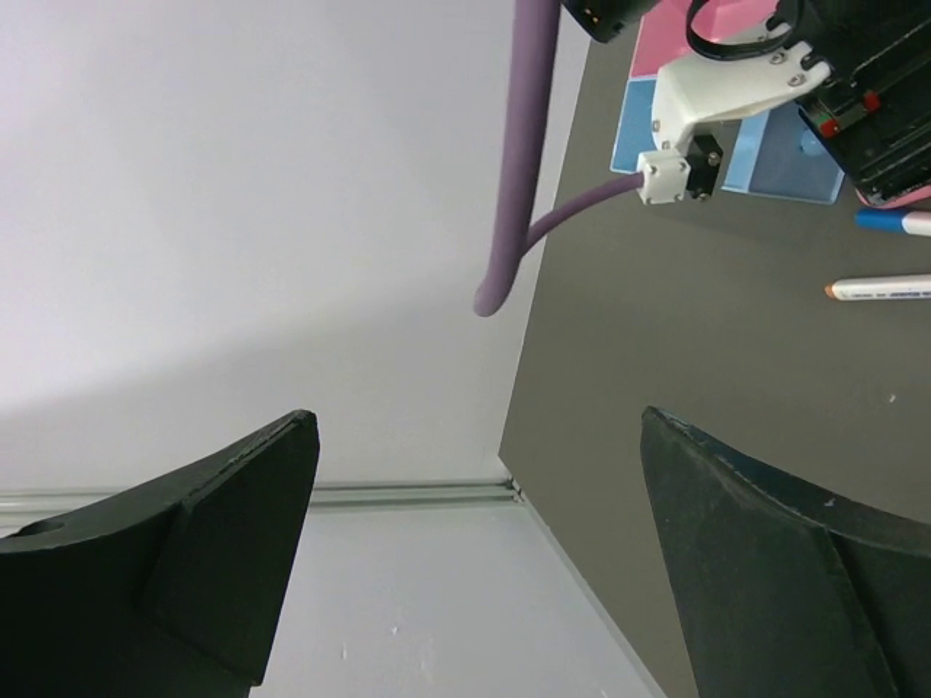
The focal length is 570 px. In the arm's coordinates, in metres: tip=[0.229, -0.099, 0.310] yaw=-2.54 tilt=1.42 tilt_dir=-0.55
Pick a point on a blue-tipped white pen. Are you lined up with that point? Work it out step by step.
Blue-tipped white pen: at (906, 221)
Spot straight below the gripper: right of the picture
Error right in the picture ≈ -0.049 m
Error up in the picture ≈ 0.132 m
Picture right, in the arm's axes = (cos(yaw), sin(yaw)) = (cos(-2.54), sin(-2.54)) = (-0.824, -0.566)
Picture up, in the arm's axes = (-sin(yaw), cos(yaw)) = (0.566, -0.824)
Move = error right × picture right + error up × picture up = -0.049 × (-0.824, -0.566) + 0.132 × (0.566, -0.824) = (0.115, -0.081) m
New position = tip + move = (0.229, -0.099) + (0.115, -0.081) = (0.344, -0.180) m
Length of the move = √(0.115² + (-0.081)²) = 0.141 m
Lined up (within 0.02 m)? 0.141 ≥ 0.02, so no
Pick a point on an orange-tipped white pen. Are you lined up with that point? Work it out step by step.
Orange-tipped white pen: at (880, 287)
Spot straight below the gripper: right of the picture
Error right in the picture ≈ -0.072 m
Error up in the picture ≈ 0.102 m
Picture right, in the arm's axes = (cos(yaw), sin(yaw)) = (cos(-2.54), sin(-2.54)) = (-0.824, -0.566)
Picture up, in the arm's axes = (-sin(yaw), cos(yaw)) = (0.566, -0.824)
Move = error right × picture right + error up × picture up = -0.072 × (-0.824, -0.566) + 0.102 × (0.566, -0.824) = (0.117, -0.043) m
New position = tip + move = (0.229, -0.099) + (0.117, -0.043) = (0.346, -0.142) m
Length of the move = √(0.117² + (-0.043)²) = 0.125 m
Lined up (within 0.02 m)? 0.125 ≥ 0.02, so no
